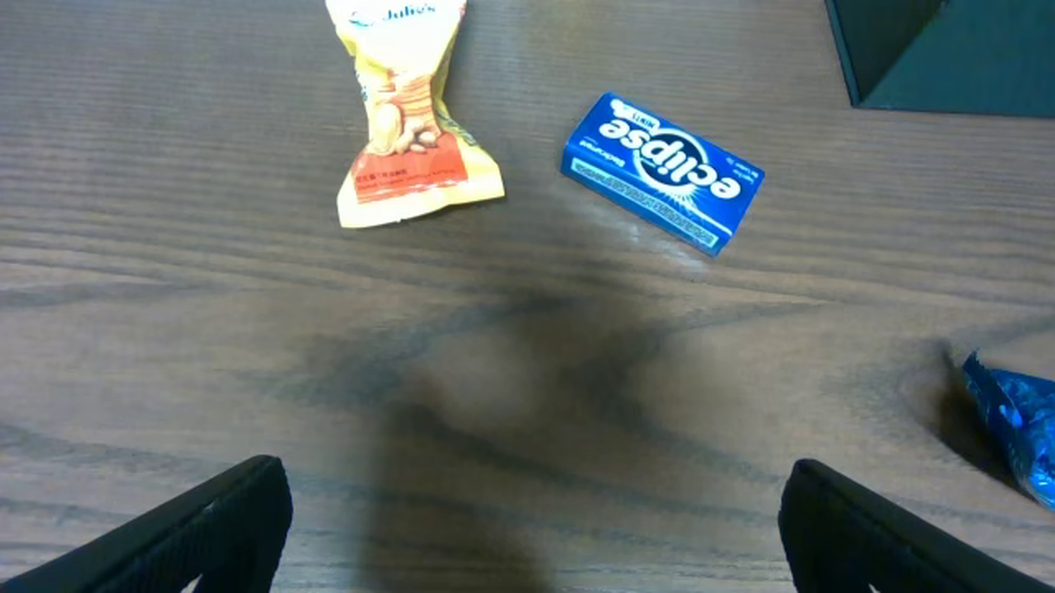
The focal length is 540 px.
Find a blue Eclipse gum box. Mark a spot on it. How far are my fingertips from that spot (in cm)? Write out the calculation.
Where the fingertips would meet: pixel (526, 486), depth ≈ 9.5 cm
Blue Eclipse gum box: pixel (643, 162), depth ≈ 21.6 cm
Forward = object depth − fingertip depth = 21.6 − 9.5 = 12.1 cm
Right of the fingertips ≈ 4.6 cm
Down from the fingertips ≈ -8.8 cm
Total distance = √(forward² + right² + down²) = √(12.1² + 4.6² + (-8.8)²) = 15.7 cm
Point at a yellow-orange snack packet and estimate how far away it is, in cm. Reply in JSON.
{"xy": [422, 167], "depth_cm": 21.0}
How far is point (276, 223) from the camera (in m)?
0.224
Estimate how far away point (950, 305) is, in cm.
22.2
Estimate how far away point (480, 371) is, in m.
0.203
